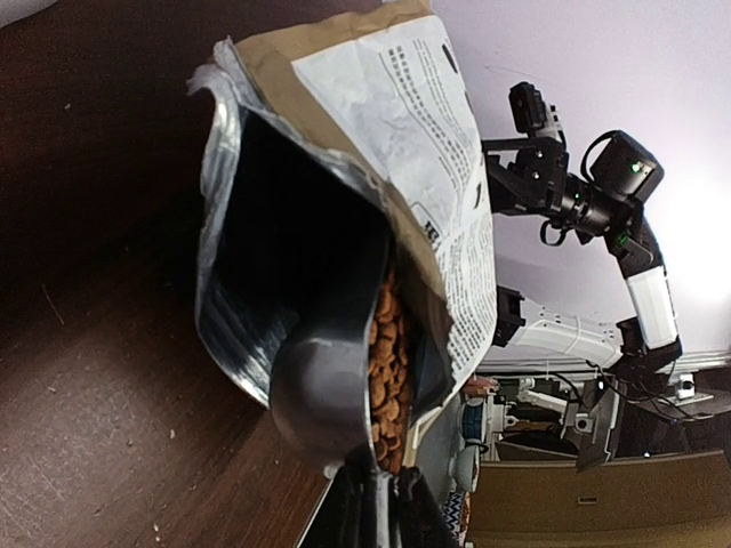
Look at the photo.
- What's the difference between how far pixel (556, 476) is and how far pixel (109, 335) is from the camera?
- Roughly 2291mm.
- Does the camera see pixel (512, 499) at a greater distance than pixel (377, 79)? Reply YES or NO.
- YES.
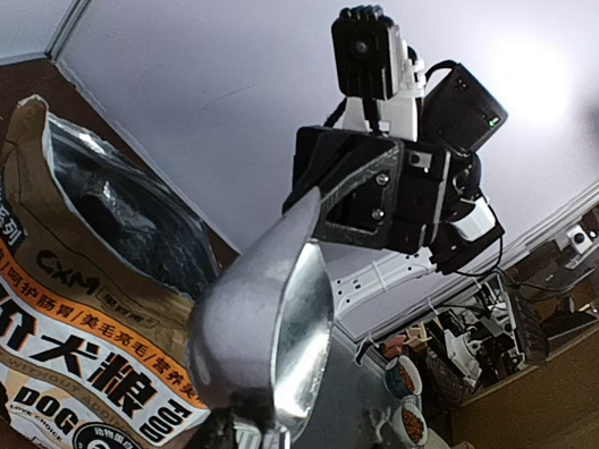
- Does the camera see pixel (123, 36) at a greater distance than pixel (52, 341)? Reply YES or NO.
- YES.
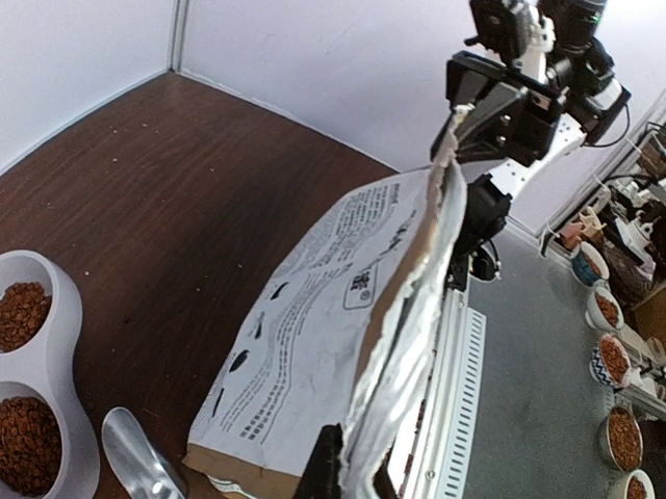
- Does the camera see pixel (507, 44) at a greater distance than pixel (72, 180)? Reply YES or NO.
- NO.
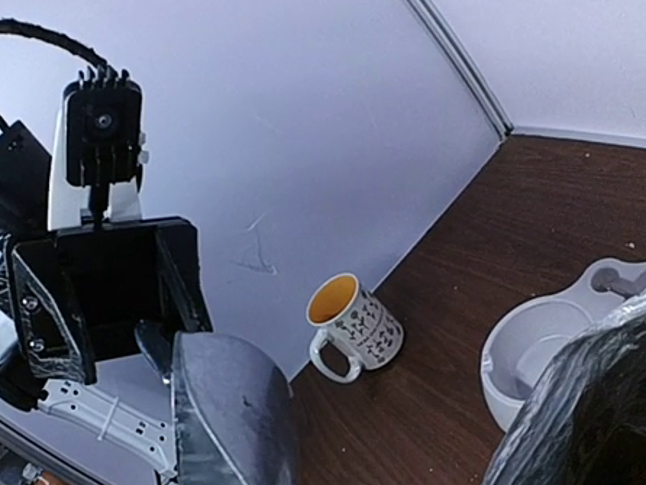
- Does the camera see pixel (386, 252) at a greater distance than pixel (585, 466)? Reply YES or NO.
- YES.
